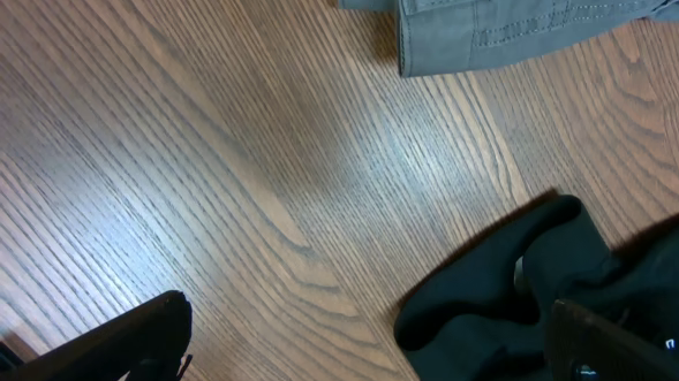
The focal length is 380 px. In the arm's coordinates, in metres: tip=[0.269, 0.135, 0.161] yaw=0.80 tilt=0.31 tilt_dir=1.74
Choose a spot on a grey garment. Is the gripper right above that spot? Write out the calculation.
Grey garment: pixel (482, 20)
Spot straight below the gripper: (324, 178)
Gap right in the picture: about 0.077 m
Gap up in the picture: about 0.094 m
Picture right, in the arm's axes = (cos(yaw), sin(yaw)) = (cos(0.80), sin(0.80)) = (0.697, 0.717)
Picture up, in the arm's axes = (-sin(yaw), cos(yaw)) = (-0.717, 0.697)
Move = gap right * picture right + gap up * picture up = 0.077 * (0.697, 0.717) + 0.094 * (-0.717, 0.697) = (-0.014, 0.121) m
Goal = tip + move = (0.269, 0.135) + (-0.014, 0.121) = (0.255, 0.256) m
Length of the move = sqrt((-0.014)^2 + 0.121^2) = 0.122 m
Lined up (within 0.02 m)? 0.122 >= 0.02, so no
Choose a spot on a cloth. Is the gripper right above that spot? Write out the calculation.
Cloth: pixel (469, 324)
Spot straight below the gripper: (324, 178)
Gap right in the picture: about 0.106 m
Gap up in the picture: about -0.110 m
Picture right, in the arm's axes = (cos(yaw), sin(yaw)) = (cos(0.80), sin(0.80)) = (0.697, 0.717)
Picture up, in the arm's axes = (-sin(yaw), cos(yaw)) = (-0.717, 0.697)
Move = gap right * picture right + gap up * picture up = 0.106 * (0.697, 0.717) + (-0.110) * (-0.717, 0.697) = (0.153, -0.001) m
Goal = tip + move = (0.269, 0.135) + (0.153, -0.001) = (0.422, 0.134) m
Length of the move = sqrt(0.153^2 + (-0.001)^2) = 0.153 m
Lined up (within 0.02 m)? 0.153 >= 0.02, so no
